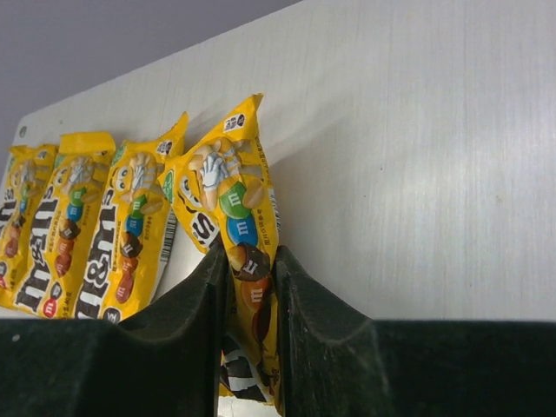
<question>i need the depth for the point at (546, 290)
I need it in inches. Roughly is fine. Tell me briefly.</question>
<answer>About 4 in.</answer>
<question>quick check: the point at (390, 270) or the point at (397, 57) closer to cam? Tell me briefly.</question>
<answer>The point at (390, 270), it seems.</answer>
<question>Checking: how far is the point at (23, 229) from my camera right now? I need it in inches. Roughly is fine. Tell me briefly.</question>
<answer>I'd say 10 in.</answer>
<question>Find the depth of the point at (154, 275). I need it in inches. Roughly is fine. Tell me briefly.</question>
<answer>I'd say 7 in.</answer>
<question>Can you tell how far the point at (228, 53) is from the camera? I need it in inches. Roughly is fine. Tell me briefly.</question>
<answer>Its depth is about 8 in.</answer>
